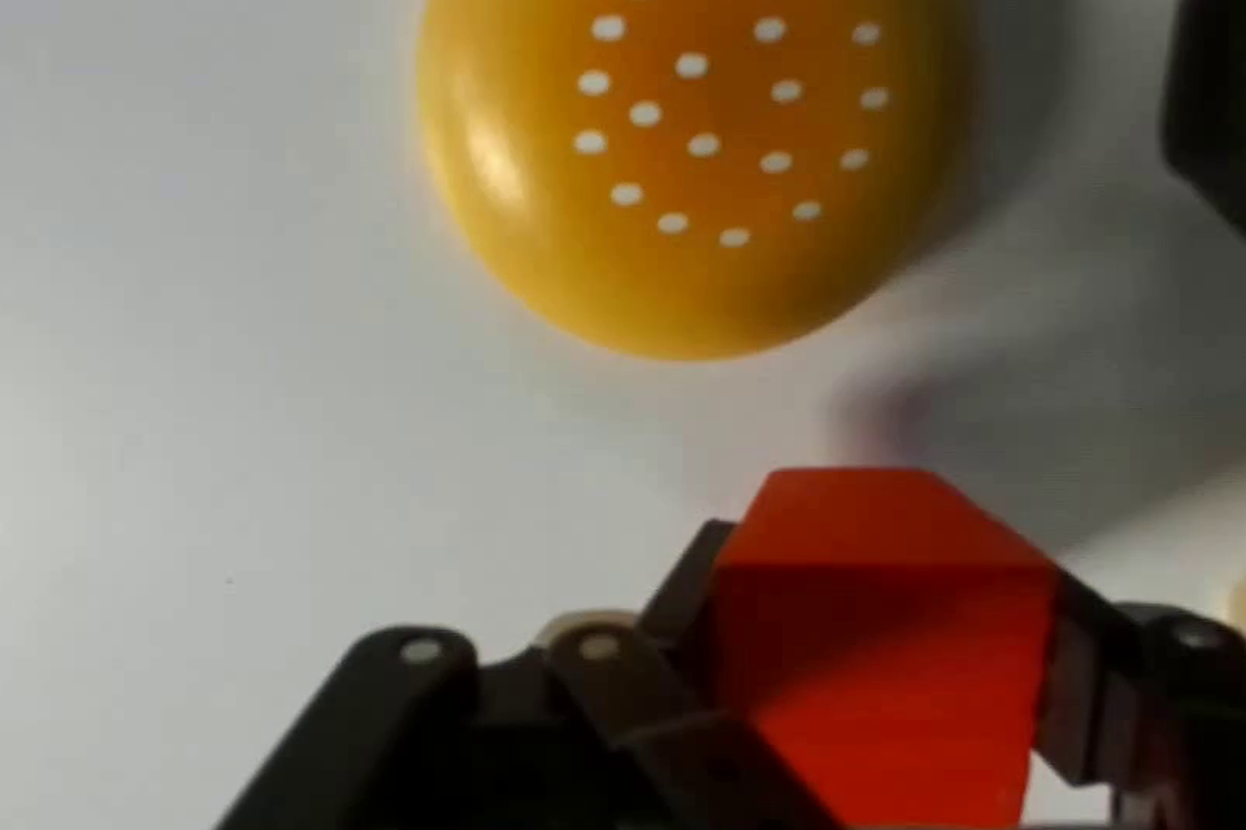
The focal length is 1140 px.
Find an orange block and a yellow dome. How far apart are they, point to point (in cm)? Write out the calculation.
Orange block: pixel (882, 729), depth ≈ 14.8 cm
Yellow dome: pixel (694, 107), depth ≈ 13.1 cm
Offset across the image ≈ 8.0 cm
Depth offset = 14.8 − 13.1 = 1.7 cm
Distance = √(offset across the image² + depth offset²) = √(8.0² + 1.7²) = 8.2 cm
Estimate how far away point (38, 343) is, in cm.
16.4
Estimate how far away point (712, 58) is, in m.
0.13
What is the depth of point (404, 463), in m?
0.18
